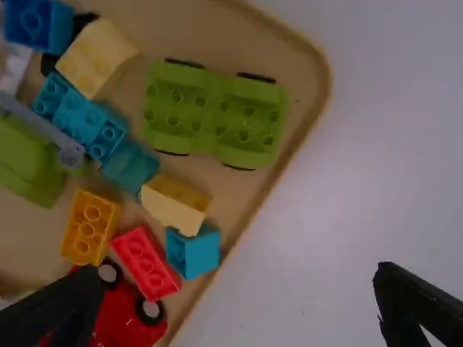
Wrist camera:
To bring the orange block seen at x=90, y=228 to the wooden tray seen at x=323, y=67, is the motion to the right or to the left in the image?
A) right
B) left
A
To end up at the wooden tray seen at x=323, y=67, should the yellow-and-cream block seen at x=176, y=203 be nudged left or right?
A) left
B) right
B
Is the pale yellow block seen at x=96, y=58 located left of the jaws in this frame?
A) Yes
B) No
A
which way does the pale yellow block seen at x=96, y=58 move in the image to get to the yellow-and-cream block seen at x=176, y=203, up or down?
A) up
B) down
B
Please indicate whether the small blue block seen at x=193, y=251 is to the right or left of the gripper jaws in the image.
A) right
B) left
B
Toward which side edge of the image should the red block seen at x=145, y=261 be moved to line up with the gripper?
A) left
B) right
B
